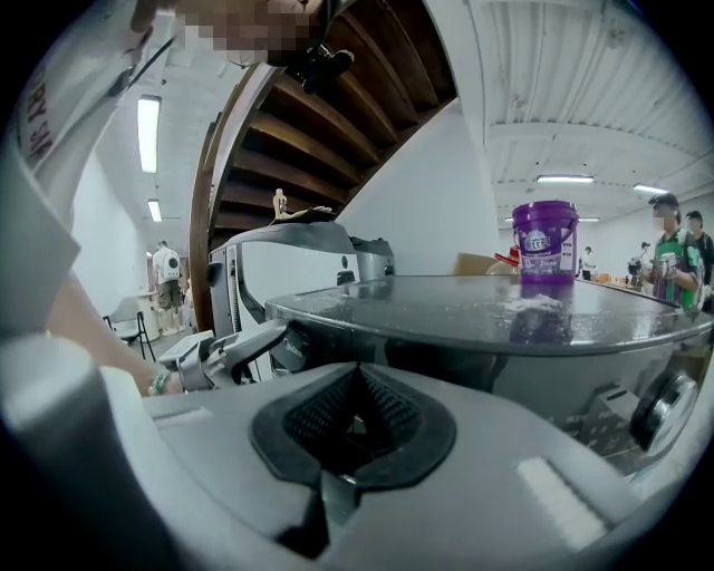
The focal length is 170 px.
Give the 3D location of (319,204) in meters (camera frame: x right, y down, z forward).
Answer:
(-0.449, -0.850, 1.761)

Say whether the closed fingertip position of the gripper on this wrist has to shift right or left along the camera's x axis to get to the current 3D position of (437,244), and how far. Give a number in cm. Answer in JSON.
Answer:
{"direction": "right", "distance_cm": 69.4}

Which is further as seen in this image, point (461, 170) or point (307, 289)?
point (461, 170)

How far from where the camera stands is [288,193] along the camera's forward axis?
141.7 centimetres

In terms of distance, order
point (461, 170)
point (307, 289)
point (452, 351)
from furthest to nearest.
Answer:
point (461, 170), point (307, 289), point (452, 351)

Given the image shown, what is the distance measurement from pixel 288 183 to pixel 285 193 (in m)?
0.22

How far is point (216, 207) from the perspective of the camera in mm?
977

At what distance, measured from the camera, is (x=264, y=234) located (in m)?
0.51

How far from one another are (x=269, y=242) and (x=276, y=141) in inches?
36.53

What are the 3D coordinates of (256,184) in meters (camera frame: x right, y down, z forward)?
(-0.846, -0.784, 1.137)

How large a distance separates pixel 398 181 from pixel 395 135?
44.7 centimetres

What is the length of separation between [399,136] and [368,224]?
0.95 metres

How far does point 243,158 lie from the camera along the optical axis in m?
0.85

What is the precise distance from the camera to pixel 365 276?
1.16 metres

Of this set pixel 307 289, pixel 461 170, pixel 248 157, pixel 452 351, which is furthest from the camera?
pixel 461 170

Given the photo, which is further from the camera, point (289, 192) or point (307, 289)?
point (289, 192)

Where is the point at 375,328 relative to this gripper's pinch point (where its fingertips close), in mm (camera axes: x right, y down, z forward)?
(19, -17, 16)

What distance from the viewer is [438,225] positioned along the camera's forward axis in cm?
136.1

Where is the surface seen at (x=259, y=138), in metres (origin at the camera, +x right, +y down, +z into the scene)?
(-0.651, -0.921, 0.801)

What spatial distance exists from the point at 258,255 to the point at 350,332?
50.7 cm

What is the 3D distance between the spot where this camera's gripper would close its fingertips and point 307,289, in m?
0.45

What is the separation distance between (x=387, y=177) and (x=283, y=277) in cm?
152.7

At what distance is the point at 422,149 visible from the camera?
1.30 m

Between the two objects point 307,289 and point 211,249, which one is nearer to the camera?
point 307,289

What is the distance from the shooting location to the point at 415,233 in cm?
147.1

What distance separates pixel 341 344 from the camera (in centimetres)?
13.4
